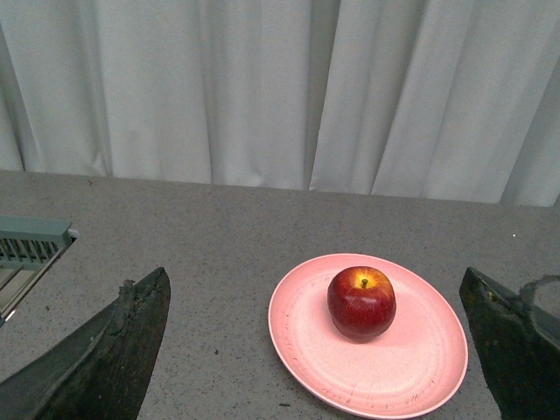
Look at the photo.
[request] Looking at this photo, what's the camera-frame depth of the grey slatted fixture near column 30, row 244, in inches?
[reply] 22.7 inches
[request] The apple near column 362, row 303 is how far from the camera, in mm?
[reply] 372 millimetres
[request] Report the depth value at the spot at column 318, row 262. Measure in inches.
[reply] 19.3 inches
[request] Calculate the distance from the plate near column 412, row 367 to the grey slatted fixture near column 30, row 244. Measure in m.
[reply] 0.606 metres
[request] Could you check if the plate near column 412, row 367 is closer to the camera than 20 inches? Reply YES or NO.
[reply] YES
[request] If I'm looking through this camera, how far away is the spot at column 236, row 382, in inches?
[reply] 14.3 inches
